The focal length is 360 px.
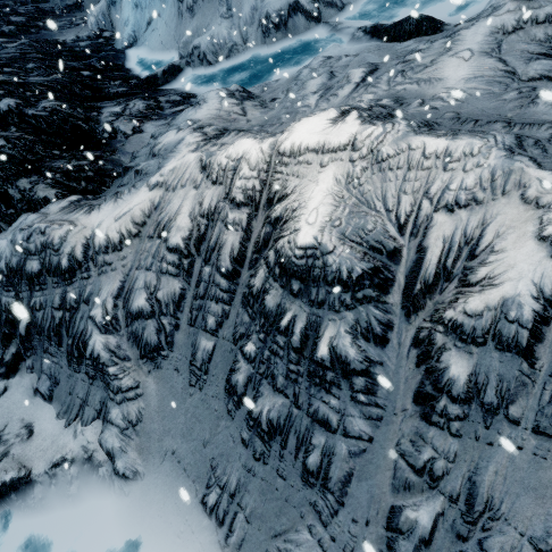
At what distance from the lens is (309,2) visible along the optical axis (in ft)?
27.4

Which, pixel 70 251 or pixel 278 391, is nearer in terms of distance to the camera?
pixel 278 391

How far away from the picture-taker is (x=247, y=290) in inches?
149

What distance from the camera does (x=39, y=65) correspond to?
406 inches

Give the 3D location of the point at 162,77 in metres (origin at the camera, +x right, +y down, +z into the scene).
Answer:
(-2.92, -5.18, 10.08)

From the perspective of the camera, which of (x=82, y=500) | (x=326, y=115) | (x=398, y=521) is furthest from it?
(x=82, y=500)

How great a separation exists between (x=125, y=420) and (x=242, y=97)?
18.5 ft

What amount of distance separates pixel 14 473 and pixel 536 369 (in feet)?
19.1

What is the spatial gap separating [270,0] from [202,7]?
2247 mm

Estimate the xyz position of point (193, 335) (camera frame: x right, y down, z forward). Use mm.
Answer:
(-920, 688, 4199)

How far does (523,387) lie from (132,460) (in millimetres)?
4008

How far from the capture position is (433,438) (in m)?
2.49

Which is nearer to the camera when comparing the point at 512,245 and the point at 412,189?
the point at 512,245

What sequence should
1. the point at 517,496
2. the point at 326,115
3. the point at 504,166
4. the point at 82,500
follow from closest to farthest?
the point at 517,496
the point at 504,166
the point at 326,115
the point at 82,500

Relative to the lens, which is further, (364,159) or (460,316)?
(364,159)

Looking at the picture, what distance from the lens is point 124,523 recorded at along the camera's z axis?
4026 mm

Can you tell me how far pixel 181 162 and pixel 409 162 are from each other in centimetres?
301

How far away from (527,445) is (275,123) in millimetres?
5147

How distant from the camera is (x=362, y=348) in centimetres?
287

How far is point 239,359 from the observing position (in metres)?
3.71

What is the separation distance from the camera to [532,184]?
8.51 ft

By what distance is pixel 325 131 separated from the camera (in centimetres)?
359

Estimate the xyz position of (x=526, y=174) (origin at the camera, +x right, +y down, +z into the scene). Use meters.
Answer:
(1.91, -0.77, 2.66)
